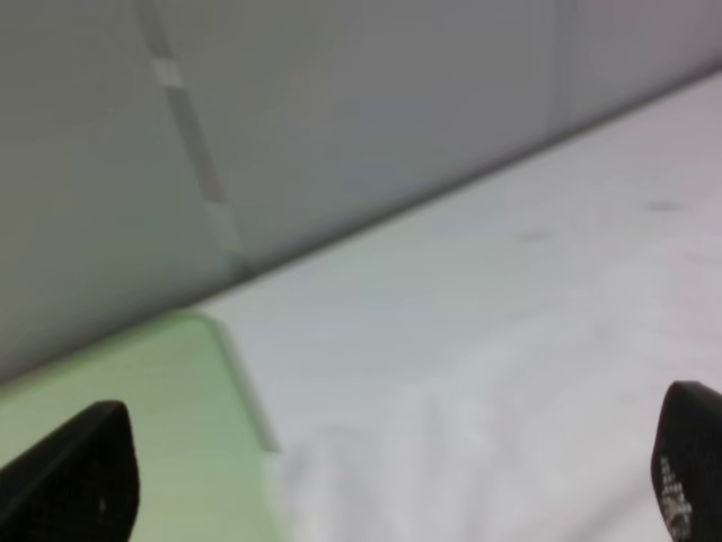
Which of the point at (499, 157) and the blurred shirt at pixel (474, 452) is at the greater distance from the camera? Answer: the point at (499, 157)
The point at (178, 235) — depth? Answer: 56.4 cm
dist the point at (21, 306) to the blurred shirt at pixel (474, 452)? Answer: 36.5 cm
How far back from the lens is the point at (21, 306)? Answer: 54.1 cm
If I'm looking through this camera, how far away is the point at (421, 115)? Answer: 61.6 cm
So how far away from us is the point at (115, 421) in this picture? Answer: 11.7 cm
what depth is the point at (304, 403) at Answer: 50.1 cm
